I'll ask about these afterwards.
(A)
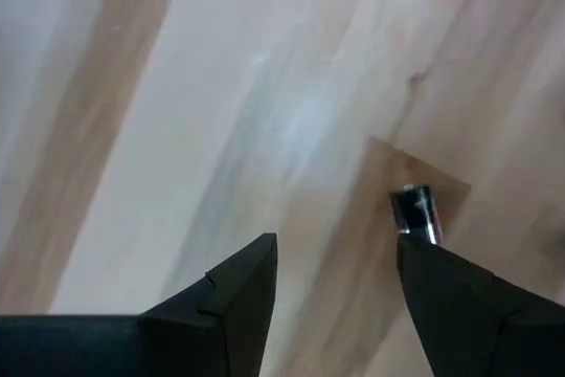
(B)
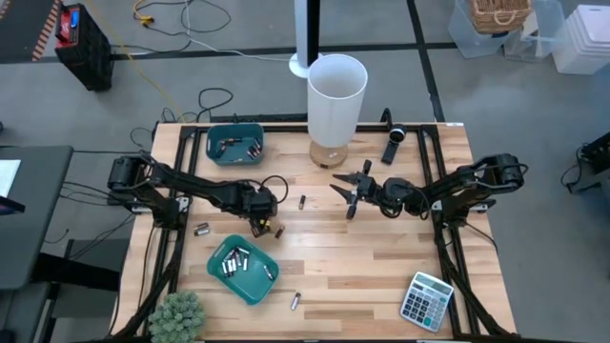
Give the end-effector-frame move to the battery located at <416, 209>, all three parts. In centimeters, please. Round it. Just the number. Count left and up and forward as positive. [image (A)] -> (-3, 1, 1)
